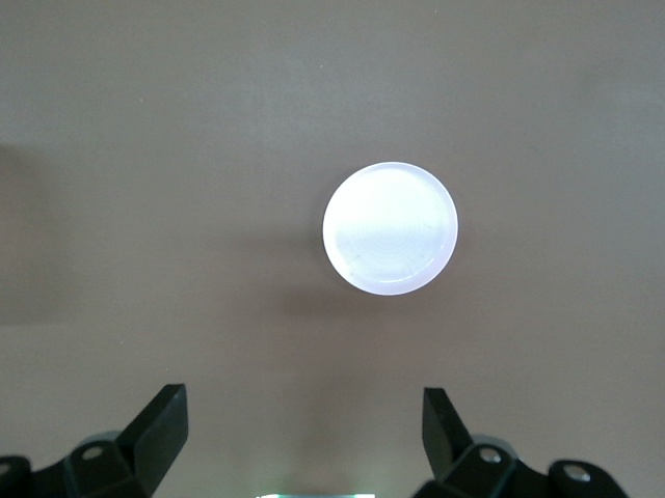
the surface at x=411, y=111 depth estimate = 53.5 cm
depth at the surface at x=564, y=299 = 59.4 cm
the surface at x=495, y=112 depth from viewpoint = 53.7 cm
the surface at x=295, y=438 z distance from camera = 63.5 cm
